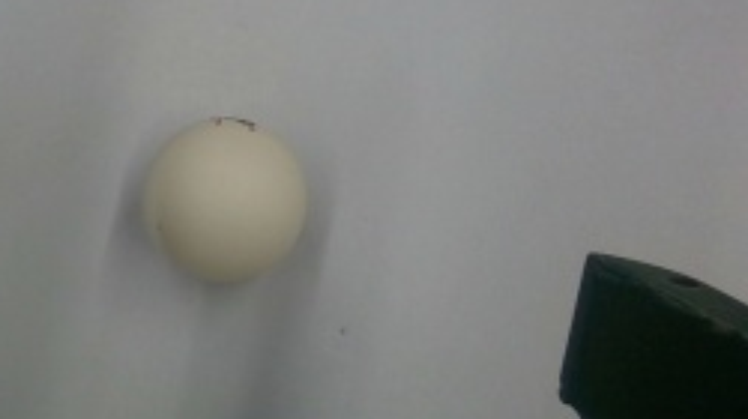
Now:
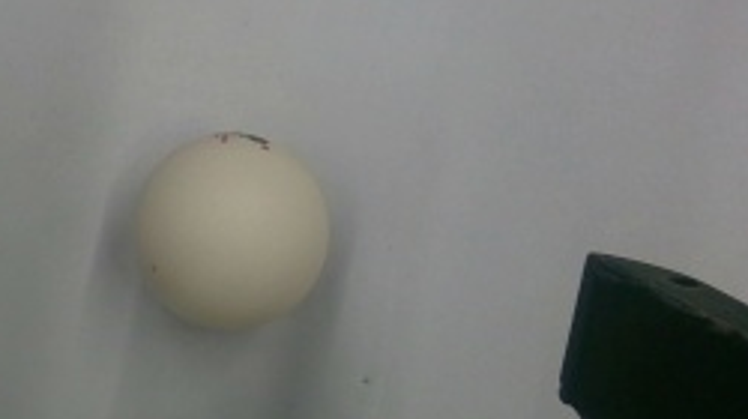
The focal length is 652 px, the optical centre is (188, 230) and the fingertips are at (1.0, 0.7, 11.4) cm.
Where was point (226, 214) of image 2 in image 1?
[215, 184]
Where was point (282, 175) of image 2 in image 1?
[266, 153]
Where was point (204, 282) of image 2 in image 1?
[197, 243]
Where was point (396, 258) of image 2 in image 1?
[371, 229]
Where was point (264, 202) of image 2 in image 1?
[248, 175]
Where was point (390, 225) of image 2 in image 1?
[366, 200]
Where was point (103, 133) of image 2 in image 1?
[118, 122]
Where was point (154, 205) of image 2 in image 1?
[155, 181]
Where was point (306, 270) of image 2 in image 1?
[285, 234]
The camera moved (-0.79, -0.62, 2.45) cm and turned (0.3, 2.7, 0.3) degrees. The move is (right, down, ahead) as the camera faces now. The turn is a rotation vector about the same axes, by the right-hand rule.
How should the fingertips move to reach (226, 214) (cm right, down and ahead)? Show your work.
In image 1: (215, 184)
Lens distortion: small
Without the rotation = (215, 184) rotated by (-0.3, -2.7, -0.3) degrees = (184, 187)
Parallax in x = 184 − 226 = -42 px
Pixels from centre = 184 − 188 = -4 px
Depth = (focal length × move right − pixels from centre × move ahead) ÷ parallax = (652 × (-0.79) − (-4) × 2.45) ÷ (-42) = (-515.08 − (-9.8)) ÷ (-42) = -505.28 ÷ (-42) = 12.0 cm
Right of the camera = (x − centre x) × depth ÷ focal length = (226 − 188) × 12.0 ÷ 652 = 0.7 cm
Down from the camera = (y − centre y) × depth ÷ focal length = (214 − 230) × 12.0 ÷ 652 = -0.3 cm
Offset = (right, down, depth) − fingertips = (0.7, -0.3, 12.0) − (1.0, 0.7, 11.4) = (-0.3, -1.0, 0.6) cm
Would closing now pinch that exact spot? maybe
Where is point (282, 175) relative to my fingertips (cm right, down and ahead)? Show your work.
In image 1: (266, 153)
Lens distortion: small
Without the rotation = (266, 153) rotated by (-0.3, -2.7, -0.3) degrees = (235, 156)
Parallax in x = 235 − 282 = -47 px
Pixels from centre = 235 − 188 = 47 px
Depth = (focal length × move right − pixels from centre × move ahead) ÷ parallax = (652 × (-0.79) − 47 × 2.45) ÷ (-47) = (-515.08 − 115.15) ÷ (-47) = -630.23 ÷ (-47) = 13.4 cm
Right of the camera = (x − centre x) × depth ÷ focal length = (282 − 188) × 13.4 ÷ 652 = 1.9 cm
Down from the camera = (y − centre y) × depth ÷ focal length = (175 − 230) × 13.4 ÷ 652 = -1.1 cm
Offset = (right, down, depth) − fingertips = (1.9, -1.1, 13.4) − (1.0, 0.7, 11.4) = (0.9, -1.8, 2.0) cm
Would closing now pinch that exact spot? no
